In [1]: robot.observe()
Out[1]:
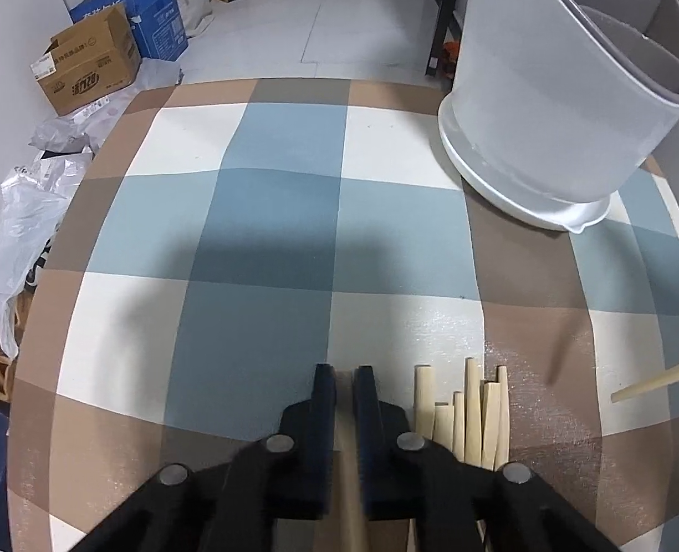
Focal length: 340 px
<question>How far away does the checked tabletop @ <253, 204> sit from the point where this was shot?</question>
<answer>0.158 meters from the camera.</answer>
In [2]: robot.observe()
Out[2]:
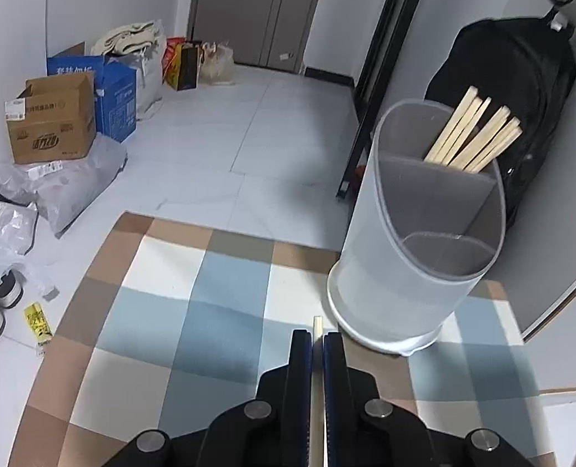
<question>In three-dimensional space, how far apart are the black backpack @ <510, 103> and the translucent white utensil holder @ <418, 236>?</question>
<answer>Looks like 0.274 meters.</answer>
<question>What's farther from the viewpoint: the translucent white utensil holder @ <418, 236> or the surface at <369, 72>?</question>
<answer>the surface at <369, 72></answer>
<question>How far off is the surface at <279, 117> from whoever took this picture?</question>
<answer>1.605 meters from the camera.</answer>
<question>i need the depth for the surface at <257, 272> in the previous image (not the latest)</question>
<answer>About 0.143 meters.</answer>
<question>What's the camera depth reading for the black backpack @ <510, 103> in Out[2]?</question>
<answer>Roughly 0.332 meters.</answer>
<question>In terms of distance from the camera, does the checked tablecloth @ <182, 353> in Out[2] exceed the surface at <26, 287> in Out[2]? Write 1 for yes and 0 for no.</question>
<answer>0</answer>
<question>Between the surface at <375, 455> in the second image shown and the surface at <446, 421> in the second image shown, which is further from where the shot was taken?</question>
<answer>The more distant is the surface at <446, 421> in the second image shown.</answer>
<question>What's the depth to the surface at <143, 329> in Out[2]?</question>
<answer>It's roughly 0.242 meters from the lens.</answer>
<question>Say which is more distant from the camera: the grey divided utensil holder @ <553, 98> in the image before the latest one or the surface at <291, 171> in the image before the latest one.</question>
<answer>My answer is the surface at <291, 171> in the image before the latest one.</answer>
